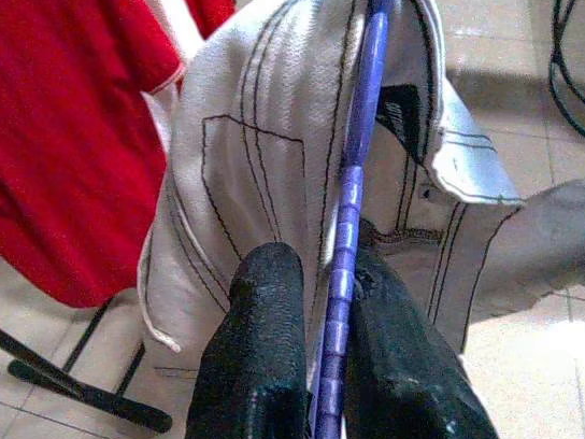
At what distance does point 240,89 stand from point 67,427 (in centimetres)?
93.5

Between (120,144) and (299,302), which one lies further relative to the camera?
(120,144)

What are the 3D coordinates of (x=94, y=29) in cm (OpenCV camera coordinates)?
(-23.8, -22.7, 51.7)

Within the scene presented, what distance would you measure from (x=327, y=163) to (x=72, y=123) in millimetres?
582

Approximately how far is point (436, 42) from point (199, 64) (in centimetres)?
8.8

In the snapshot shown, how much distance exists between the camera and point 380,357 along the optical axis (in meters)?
0.06

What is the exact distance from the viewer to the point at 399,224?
5.67 inches

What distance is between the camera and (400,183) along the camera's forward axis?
0.13 metres

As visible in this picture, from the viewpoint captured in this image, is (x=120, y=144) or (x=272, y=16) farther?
(x=120, y=144)

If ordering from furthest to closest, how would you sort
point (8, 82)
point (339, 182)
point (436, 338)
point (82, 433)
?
point (82, 433) > point (8, 82) > point (339, 182) > point (436, 338)

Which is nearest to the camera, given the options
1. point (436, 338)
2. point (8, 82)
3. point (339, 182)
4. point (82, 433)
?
point (436, 338)

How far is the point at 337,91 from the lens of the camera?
0.10 meters

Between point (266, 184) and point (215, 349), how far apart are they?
72mm

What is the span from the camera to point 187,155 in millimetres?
162

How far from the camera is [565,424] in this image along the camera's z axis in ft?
2.68

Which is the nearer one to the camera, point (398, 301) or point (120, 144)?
point (398, 301)

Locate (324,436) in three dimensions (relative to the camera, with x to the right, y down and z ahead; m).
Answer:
(0.005, 0.035, 0.070)

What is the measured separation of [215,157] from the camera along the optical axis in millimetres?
155

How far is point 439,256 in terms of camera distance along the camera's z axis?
15.1 cm

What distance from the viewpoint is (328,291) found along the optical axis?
81mm

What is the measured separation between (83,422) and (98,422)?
3.0 centimetres

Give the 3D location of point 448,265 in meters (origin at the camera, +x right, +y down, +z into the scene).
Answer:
(0.054, 0.016, 0.153)
